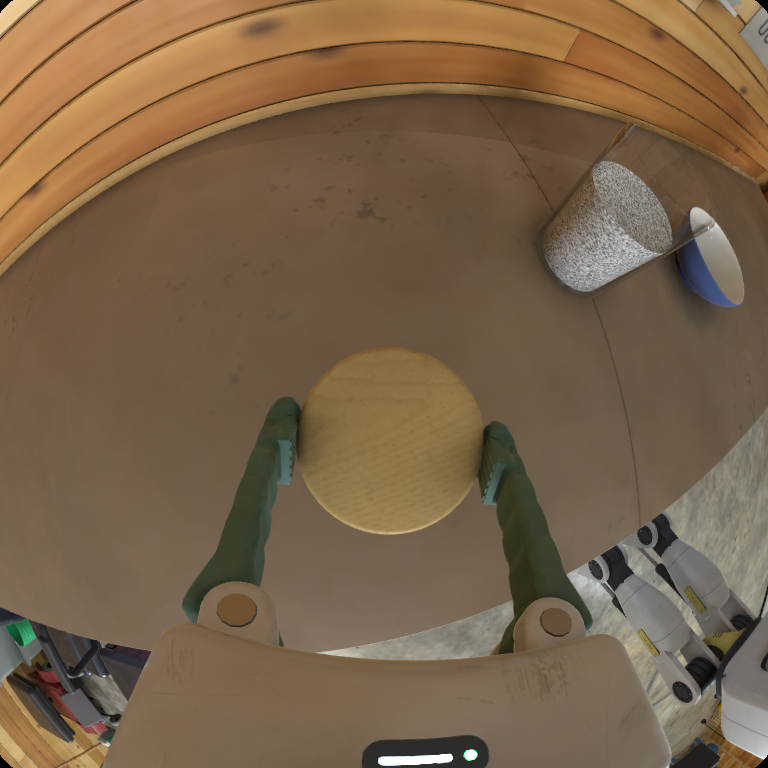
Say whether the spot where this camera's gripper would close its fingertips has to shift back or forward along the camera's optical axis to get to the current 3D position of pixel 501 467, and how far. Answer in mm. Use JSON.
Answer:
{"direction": "back", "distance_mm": 37}

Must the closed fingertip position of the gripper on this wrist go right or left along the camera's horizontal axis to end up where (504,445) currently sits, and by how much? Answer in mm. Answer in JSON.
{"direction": "right", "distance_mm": 57}

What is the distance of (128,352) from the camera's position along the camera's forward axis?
0.838ft

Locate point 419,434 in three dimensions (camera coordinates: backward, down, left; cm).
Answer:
(-16.3, 2.6, -1.8)

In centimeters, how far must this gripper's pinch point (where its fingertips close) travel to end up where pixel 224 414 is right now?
16.3

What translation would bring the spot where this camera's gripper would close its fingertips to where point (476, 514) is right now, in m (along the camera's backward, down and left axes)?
(-0.081, 0.084, -0.076)

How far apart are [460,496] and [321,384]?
0.094 meters

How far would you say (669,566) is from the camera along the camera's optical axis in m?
0.531

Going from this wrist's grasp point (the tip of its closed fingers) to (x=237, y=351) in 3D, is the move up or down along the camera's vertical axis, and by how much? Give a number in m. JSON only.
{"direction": "up", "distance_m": 0.058}

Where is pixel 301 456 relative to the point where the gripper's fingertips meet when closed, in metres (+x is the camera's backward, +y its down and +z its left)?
(0.016, 0.008, 0.046)

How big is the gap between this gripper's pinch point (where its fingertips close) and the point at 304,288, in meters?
0.167

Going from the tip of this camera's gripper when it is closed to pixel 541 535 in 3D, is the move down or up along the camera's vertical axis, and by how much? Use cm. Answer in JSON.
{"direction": "down", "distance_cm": 2.3}

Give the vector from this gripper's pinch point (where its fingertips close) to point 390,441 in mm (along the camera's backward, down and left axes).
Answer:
(13, 0, 0)

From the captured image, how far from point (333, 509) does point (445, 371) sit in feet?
0.304

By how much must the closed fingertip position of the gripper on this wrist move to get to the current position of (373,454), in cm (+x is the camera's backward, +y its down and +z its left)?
(1.4, 0.6, 0.9)

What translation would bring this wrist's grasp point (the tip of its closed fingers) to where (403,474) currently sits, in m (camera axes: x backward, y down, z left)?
(0.014, 0.017, -0.006)

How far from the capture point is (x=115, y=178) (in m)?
0.273

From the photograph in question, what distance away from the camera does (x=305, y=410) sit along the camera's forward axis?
0.528 feet

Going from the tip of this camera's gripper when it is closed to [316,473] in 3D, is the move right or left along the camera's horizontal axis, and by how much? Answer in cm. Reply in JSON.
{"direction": "left", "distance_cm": 3.8}

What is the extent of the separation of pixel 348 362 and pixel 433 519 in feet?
0.308
